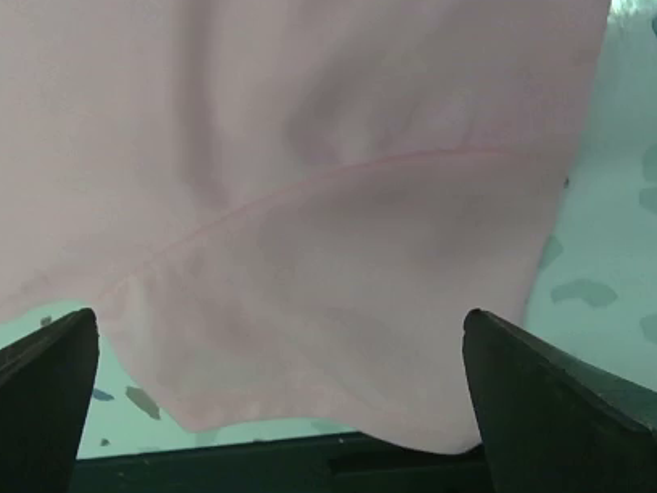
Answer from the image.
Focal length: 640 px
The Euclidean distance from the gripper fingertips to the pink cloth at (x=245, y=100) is 7.8cm.
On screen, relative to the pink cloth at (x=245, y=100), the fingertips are lower.
